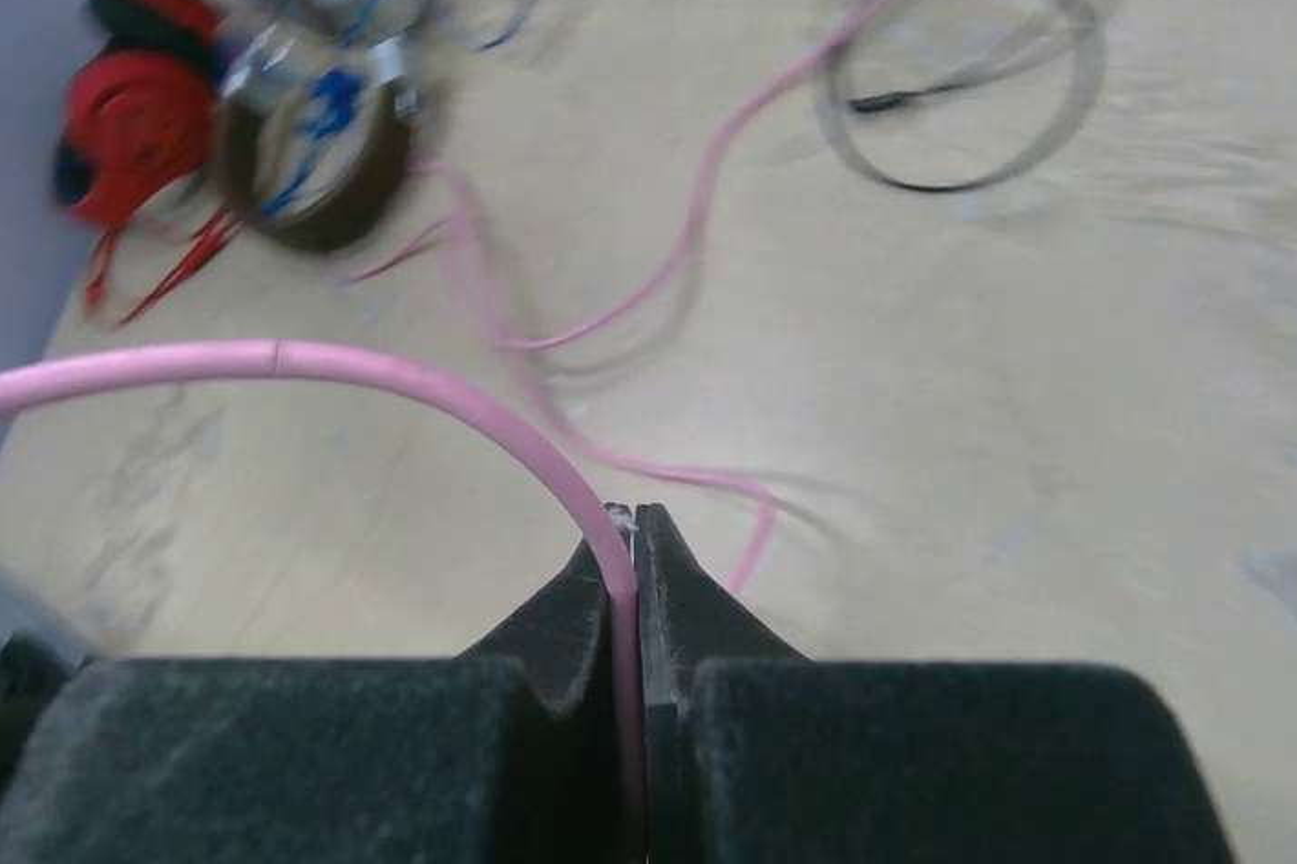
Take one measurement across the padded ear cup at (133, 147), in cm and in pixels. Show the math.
Actual size ≈ 11.8 cm
Edges: (119, 224), (151, 51)
Size in the image = √((151 − 119)² + (224 − 51)²) = 176 px
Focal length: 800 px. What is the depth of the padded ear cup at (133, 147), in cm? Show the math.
Depth = focal length × actual size / size in the image = 800 × 11.8 / 176 = 53.6 cm
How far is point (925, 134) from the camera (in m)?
0.32
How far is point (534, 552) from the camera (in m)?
0.36
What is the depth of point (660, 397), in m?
0.35
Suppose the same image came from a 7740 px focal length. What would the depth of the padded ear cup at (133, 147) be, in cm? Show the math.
Depth = focal length × actual size / size in the image = 7740 × 11.8 / 176 = 518.9 cm
